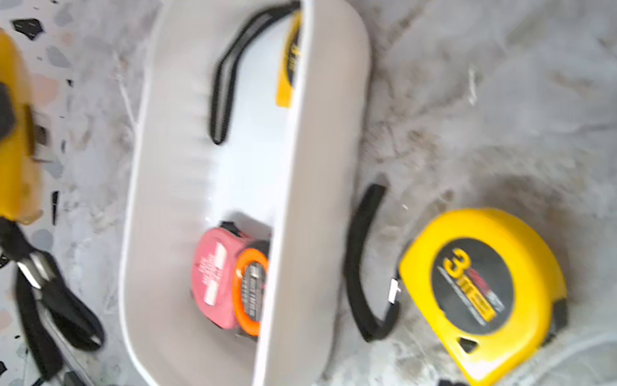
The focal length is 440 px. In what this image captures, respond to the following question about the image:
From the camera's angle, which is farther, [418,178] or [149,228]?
[149,228]

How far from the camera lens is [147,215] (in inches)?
12.44

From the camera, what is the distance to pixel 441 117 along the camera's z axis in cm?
21.8

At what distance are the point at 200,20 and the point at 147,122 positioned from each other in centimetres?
7.8

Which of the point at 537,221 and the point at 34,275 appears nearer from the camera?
the point at 34,275

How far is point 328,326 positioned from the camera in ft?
0.814

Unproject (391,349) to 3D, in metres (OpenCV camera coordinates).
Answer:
(0.042, 0.073, 0.235)

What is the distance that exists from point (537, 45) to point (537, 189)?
0.057 meters

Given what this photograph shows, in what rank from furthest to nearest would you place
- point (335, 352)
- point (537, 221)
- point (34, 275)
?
point (335, 352), point (537, 221), point (34, 275)

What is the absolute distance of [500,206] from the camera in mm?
198

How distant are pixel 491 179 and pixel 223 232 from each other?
178 mm

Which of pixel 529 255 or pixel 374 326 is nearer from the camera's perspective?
pixel 529 255

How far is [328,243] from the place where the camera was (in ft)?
0.759

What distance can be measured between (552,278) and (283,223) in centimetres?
10.5

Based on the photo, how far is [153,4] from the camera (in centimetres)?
45.6

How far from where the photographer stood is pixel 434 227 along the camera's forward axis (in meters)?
0.192

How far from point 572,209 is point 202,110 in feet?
0.826

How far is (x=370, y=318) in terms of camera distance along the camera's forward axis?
0.783 ft

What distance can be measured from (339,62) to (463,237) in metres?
0.092

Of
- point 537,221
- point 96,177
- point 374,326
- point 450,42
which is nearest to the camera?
point 537,221

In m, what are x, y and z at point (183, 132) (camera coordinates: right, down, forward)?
(-0.096, -0.043, 0.327)

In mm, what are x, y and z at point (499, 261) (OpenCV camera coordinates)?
(71, 23, 170)

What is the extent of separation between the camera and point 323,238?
8.87 inches
